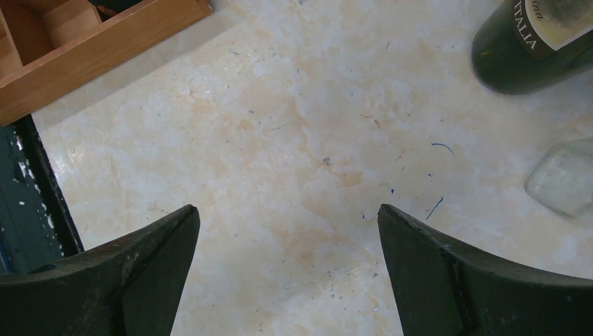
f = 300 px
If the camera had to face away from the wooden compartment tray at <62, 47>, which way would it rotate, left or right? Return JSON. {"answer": "right"}
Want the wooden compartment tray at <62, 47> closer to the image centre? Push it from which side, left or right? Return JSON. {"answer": "left"}
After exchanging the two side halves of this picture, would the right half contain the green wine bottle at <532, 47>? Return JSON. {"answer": "no"}
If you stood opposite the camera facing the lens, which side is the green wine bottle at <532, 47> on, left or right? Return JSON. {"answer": "left"}
